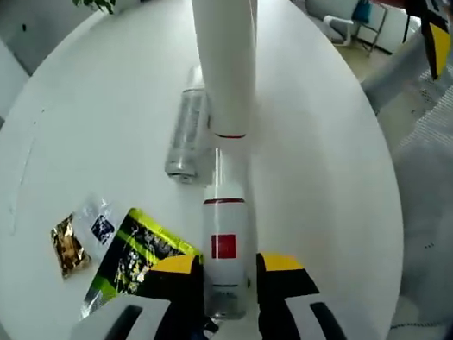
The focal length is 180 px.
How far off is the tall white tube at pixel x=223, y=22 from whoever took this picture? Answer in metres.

0.05 m

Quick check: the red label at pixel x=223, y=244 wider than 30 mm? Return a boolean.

false

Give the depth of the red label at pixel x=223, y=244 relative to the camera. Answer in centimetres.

10 cm

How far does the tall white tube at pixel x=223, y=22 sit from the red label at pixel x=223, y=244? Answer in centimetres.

11 cm

